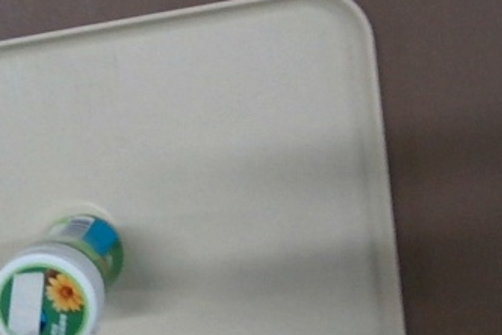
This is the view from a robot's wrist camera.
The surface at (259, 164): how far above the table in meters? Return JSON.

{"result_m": 0.000}

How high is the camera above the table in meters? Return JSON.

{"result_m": 0.345}

